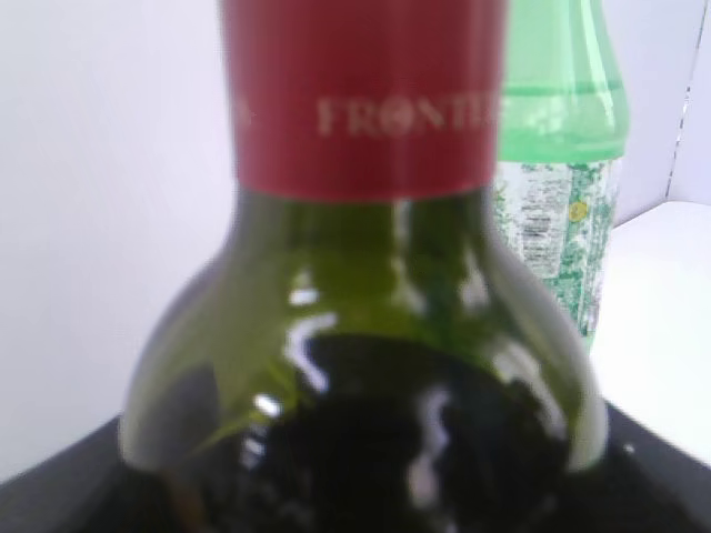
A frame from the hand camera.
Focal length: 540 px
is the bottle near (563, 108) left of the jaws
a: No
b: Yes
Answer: a
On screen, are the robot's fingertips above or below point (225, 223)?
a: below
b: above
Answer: a
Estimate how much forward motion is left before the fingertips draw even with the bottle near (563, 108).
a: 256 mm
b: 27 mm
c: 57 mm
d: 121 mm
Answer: c
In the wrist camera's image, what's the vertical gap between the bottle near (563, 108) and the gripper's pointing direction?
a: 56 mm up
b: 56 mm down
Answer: a
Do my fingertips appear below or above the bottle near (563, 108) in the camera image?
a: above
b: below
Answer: b
